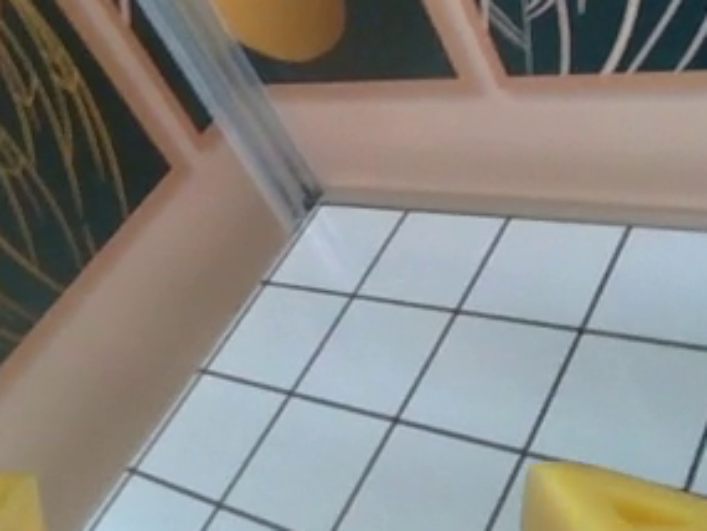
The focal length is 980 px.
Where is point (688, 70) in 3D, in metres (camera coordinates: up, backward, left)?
(0.128, -0.651, -0.218)

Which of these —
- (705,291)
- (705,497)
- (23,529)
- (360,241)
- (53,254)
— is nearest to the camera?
(23,529)

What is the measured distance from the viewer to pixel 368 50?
2.601 feet

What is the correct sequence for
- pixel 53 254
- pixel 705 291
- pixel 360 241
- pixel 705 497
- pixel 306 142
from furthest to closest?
pixel 306 142 > pixel 360 241 > pixel 53 254 > pixel 705 291 > pixel 705 497

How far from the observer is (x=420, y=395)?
0.710m

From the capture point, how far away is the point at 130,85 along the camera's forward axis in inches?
32.57

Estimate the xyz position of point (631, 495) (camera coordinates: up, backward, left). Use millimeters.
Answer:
(-19, -87, -23)

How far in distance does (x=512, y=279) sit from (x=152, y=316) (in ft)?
1.054

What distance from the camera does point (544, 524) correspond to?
91 mm

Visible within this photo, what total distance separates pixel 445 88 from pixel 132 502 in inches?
15.87

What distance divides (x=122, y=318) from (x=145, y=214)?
0.093 meters

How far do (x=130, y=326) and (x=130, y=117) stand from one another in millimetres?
182

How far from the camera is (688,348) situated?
64.4cm

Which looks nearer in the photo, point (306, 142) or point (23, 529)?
point (23, 529)

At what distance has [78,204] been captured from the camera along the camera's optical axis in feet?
2.628

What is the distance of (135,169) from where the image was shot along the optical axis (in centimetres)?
84.2

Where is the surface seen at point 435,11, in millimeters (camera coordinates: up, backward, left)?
(189, -721, -61)

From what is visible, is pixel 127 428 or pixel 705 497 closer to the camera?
pixel 705 497

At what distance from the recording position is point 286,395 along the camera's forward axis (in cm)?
76.7

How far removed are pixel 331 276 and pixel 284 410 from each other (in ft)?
0.454

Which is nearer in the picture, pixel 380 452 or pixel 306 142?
pixel 380 452

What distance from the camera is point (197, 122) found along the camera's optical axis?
2.923ft

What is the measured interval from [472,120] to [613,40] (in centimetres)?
15.6
